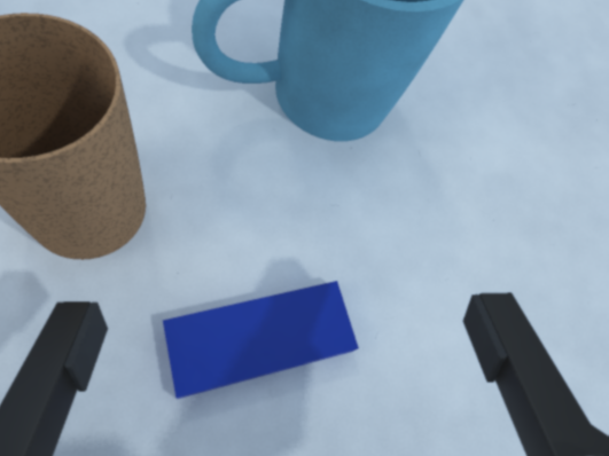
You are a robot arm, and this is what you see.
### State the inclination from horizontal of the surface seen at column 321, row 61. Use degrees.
88 deg.

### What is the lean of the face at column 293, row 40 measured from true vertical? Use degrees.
2 deg.

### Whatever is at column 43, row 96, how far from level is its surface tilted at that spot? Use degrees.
89 deg.

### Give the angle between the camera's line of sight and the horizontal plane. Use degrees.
64 deg.

